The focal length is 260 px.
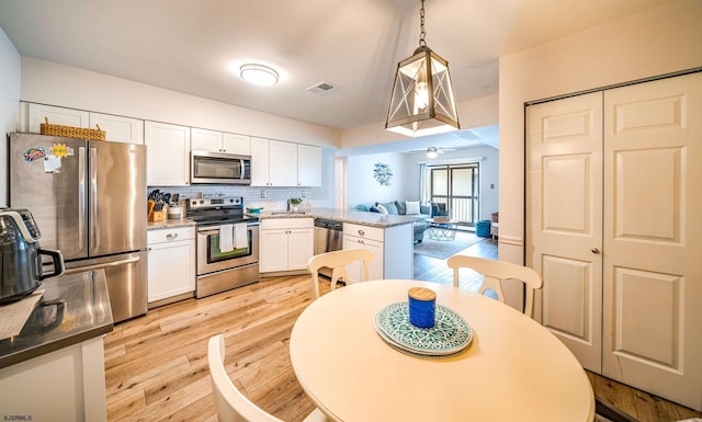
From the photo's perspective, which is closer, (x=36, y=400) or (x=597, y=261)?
(x=36, y=400)

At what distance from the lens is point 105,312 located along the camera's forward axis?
0.91 meters

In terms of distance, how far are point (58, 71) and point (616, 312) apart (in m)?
5.08

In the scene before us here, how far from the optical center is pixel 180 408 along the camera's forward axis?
156 cm

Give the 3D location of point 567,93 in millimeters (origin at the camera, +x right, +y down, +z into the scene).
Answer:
(1588, -860, 1911)

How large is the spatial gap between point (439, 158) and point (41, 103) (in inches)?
335

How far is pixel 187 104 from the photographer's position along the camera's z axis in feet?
10.6

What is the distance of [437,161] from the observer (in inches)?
344

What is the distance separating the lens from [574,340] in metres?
1.93

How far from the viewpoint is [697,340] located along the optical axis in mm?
1546

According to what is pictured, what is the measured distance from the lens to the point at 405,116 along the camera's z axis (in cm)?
142

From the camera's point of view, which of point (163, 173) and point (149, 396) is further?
point (163, 173)

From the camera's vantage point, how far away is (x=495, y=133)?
12.0 feet

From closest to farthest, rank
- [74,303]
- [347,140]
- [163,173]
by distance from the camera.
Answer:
[74,303] < [163,173] < [347,140]

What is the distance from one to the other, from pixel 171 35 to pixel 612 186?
3403 mm

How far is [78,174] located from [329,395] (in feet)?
9.39

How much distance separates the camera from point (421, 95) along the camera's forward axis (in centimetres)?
137

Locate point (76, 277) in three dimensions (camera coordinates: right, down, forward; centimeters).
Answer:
(-129, 31, 122)

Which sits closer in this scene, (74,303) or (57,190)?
(74,303)

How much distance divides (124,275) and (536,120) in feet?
12.8

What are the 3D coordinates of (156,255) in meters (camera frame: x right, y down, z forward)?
(-2.05, 0.47, 2.75)

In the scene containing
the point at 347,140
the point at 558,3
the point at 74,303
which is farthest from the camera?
the point at 347,140

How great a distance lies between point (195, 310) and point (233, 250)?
784 millimetres
